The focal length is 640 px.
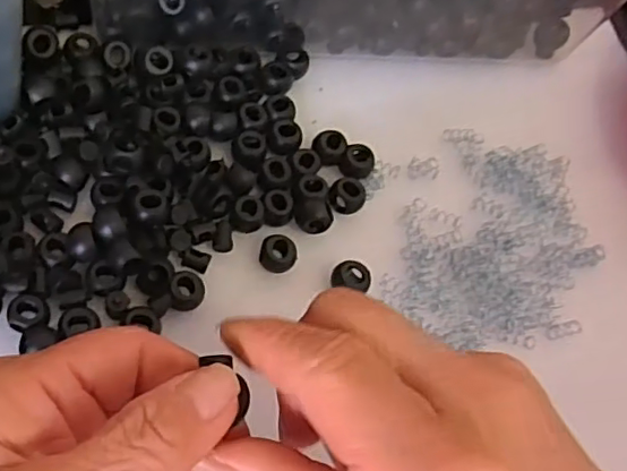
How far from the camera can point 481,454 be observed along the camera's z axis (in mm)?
149

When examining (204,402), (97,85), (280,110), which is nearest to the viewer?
(204,402)

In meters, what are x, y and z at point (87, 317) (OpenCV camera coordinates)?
(-0.102, 0.037, 0.276)

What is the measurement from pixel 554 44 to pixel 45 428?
0.423m

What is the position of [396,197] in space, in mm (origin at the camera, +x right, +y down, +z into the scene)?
(43, -20, 375)

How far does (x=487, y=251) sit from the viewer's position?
0.377m

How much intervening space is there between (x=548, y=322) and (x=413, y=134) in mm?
129

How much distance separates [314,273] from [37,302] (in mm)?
139

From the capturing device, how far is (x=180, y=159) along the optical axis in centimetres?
32.5

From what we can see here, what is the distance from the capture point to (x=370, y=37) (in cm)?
41.7

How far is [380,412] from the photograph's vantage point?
0.156 meters

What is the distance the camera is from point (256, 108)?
361 mm

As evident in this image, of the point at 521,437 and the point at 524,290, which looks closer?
the point at 521,437

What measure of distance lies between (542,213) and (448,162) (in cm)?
6.1

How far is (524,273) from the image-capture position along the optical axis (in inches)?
15.00

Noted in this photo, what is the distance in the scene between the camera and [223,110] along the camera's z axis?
35.0cm

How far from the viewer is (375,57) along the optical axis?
423mm

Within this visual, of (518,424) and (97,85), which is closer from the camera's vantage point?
(518,424)

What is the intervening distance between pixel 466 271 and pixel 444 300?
24 mm

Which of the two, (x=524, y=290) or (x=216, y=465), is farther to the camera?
(x=524, y=290)

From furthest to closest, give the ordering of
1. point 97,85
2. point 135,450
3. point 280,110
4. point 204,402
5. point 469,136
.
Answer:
point 469,136
point 280,110
point 97,85
point 204,402
point 135,450

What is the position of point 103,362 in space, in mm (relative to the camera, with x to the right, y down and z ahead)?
(-60, 36, 174)

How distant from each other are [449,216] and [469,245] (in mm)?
19
